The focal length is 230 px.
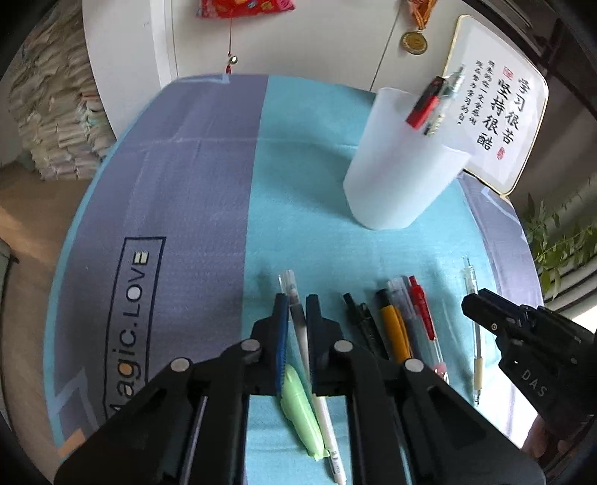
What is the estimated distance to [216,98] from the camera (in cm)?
24.4

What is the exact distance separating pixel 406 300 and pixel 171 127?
0.288 metres

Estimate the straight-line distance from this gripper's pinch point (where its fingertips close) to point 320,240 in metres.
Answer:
0.056

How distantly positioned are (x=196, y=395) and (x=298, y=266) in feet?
0.357

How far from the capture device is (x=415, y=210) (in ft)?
0.522

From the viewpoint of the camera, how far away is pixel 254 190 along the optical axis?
7.14 inches

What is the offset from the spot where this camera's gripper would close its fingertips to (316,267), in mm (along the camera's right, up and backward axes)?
(12, 18, -29)

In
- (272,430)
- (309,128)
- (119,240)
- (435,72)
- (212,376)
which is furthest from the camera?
(435,72)

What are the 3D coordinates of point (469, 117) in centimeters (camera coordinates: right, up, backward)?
(23.2, 17.3, -21.4)

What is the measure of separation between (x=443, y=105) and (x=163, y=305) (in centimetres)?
24.4

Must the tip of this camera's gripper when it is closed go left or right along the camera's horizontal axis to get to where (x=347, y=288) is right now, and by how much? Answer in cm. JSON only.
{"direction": "right", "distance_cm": 3.3}

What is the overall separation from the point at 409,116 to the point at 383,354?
173 mm

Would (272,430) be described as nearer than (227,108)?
Yes

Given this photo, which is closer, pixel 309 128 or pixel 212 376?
pixel 212 376

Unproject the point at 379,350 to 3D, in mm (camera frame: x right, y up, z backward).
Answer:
(52, -70, -132)

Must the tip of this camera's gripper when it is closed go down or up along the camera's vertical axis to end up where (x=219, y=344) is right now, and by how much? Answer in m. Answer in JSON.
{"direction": "down", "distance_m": 0.027}

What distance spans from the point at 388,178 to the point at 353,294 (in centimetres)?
8.2

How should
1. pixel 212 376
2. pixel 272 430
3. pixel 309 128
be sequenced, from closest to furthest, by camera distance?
pixel 212 376 → pixel 272 430 → pixel 309 128

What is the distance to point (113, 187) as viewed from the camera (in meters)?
0.161

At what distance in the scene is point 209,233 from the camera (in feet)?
0.518

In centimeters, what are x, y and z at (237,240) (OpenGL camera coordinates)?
(-4.5, 0.3, -15.9)

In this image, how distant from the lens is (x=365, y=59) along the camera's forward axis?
40.7cm

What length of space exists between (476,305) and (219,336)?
0.181 m

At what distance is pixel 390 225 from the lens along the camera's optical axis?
177 mm

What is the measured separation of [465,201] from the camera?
22.6cm

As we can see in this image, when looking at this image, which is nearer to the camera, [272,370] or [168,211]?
[272,370]

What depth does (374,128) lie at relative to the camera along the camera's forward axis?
128mm
